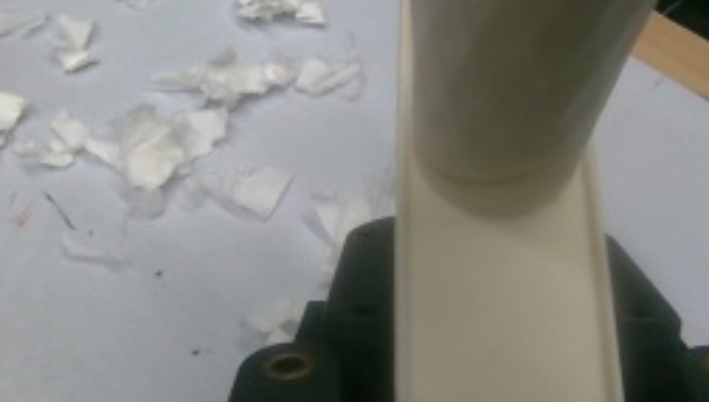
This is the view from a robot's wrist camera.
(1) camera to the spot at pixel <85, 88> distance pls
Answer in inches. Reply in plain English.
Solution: Along the camera's viewing axis, the spot at pixel <85, 88> is 11.4 inches out.
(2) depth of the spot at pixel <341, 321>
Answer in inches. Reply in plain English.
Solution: Judging by eye, the spot at pixel <341, 321> is 3.2 inches from the camera.
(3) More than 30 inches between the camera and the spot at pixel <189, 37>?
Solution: no
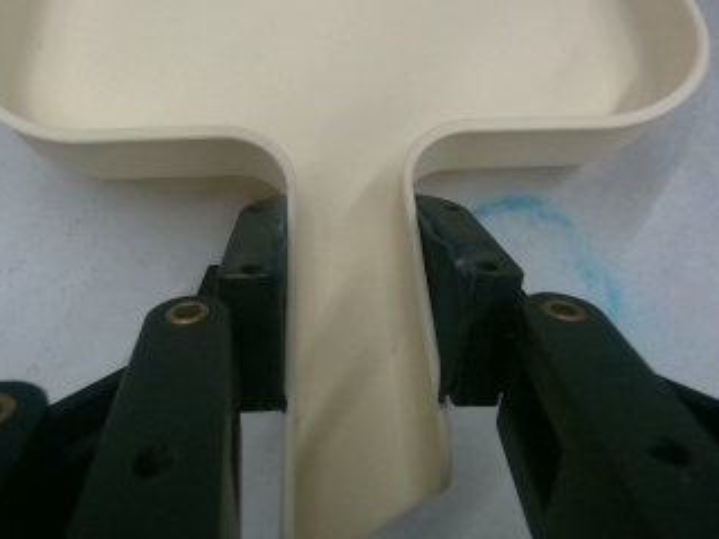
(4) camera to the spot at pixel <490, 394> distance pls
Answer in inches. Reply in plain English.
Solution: Along the camera's viewing axis, the spot at pixel <490, 394> is 3.1 inches out.
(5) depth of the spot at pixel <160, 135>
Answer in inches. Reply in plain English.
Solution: Judging by eye, the spot at pixel <160, 135> is 3.7 inches from the camera.
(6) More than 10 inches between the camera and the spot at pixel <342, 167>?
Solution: no
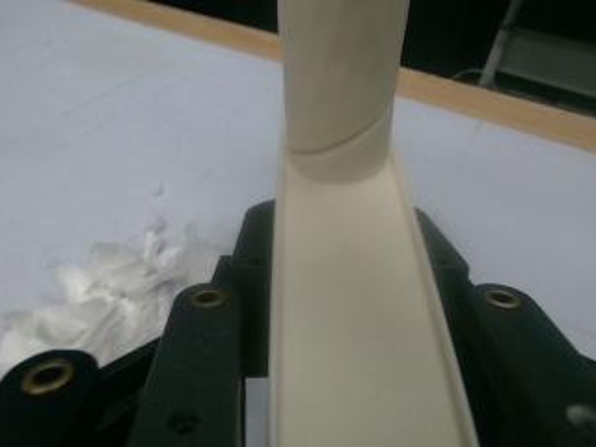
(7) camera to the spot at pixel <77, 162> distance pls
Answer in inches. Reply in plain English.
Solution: Along the camera's viewing axis, the spot at pixel <77, 162> is 9.0 inches out.
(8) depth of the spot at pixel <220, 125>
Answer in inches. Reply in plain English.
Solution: Judging by eye, the spot at pixel <220, 125> is 10.4 inches from the camera.
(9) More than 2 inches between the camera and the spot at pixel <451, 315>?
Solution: yes
